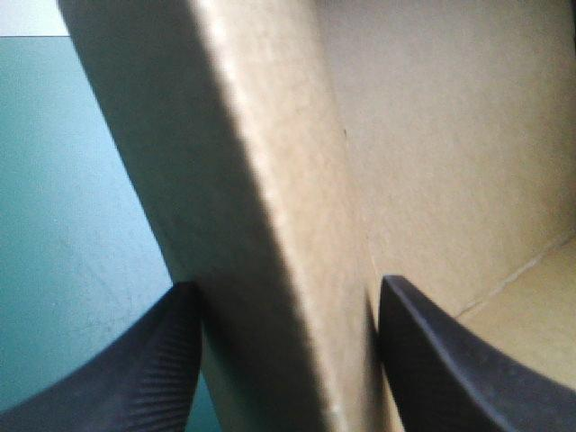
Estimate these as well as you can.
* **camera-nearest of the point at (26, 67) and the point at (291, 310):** point at (291, 310)
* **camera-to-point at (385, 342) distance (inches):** 4.4
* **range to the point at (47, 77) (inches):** 17.7
